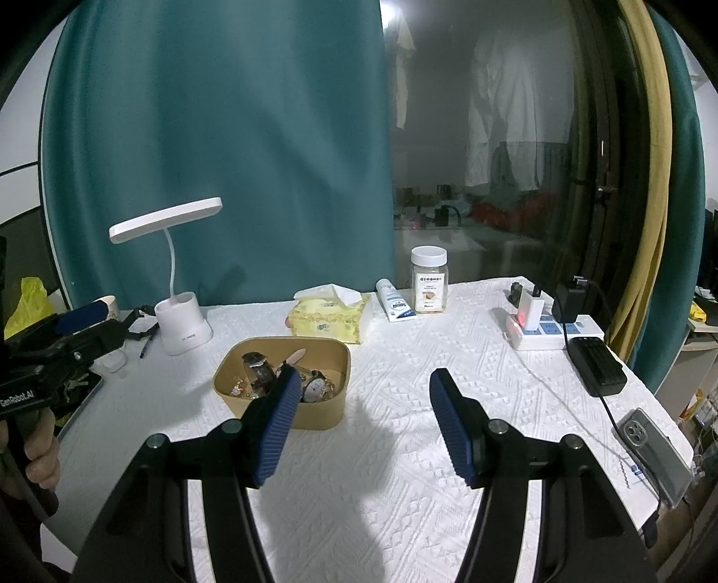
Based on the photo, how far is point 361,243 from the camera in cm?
50.3

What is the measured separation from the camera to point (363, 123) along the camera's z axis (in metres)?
0.371

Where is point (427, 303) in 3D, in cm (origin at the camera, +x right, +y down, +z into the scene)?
(11.8, 0.6, 49.2)

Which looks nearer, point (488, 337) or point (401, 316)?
point (488, 337)

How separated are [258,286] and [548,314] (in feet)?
1.881

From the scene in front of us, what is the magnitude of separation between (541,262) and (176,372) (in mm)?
1522

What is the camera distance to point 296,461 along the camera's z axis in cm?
25.2

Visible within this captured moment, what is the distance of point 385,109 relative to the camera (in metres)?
0.359

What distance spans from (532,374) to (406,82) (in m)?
1.258

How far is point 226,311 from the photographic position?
548mm

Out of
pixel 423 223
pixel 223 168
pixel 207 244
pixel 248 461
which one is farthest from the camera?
pixel 423 223

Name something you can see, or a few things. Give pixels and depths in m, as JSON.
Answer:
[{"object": "power strip", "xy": [552, 330], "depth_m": 0.373}, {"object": "watches", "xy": [260, 372], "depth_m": 0.295}]

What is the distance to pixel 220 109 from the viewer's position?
0.339 meters

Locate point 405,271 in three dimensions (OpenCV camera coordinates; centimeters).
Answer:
(9.3, -6.2, 58.5)

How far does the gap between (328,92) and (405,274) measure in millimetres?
396

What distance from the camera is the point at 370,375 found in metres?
0.371

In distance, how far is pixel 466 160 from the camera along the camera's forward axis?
111.6 centimetres

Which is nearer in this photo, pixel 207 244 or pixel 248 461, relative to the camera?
pixel 248 461
